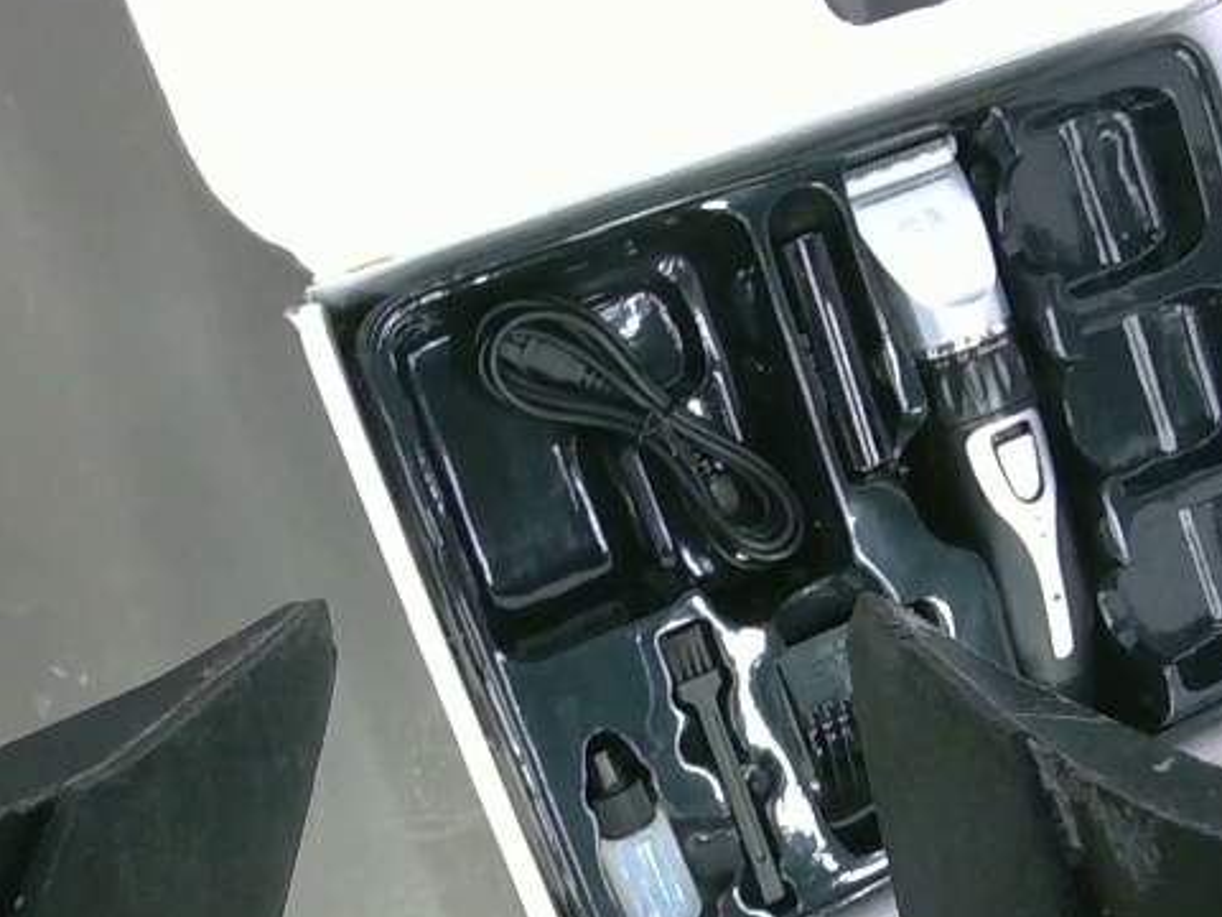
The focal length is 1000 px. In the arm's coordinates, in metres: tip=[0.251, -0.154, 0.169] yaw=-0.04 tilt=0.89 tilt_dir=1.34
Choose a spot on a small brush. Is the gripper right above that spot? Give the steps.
Small brush: pixel (696, 663)
Spot straight below the gripper: (482, 566)
Error right in the picture ≈ 0.052 m
Error up in the picture ≈ -0.024 m
Picture right, in the arm's axes = (cos(yaw), sin(yaw)) = (cos(-0.04), sin(-0.04)) = (0.999, -0.040)
Picture up, in the arm's axes = (-sin(yaw), cos(yaw)) = (0.040, 0.999)
Move = error right · picture right + error up · picture up = 0.052 · (0.999, -0.040) + (-0.024) · (0.040, 0.999) = (0.051, -0.026) m
Target = tip + move = (0.251, -0.154) + (0.051, -0.026) = (0.302, -0.180) m
Distance to move = √(0.051² + (-0.026)²) = 0.057 m
Lined up (within 0.02 m)? 0.057 ≥ 0.02, so no
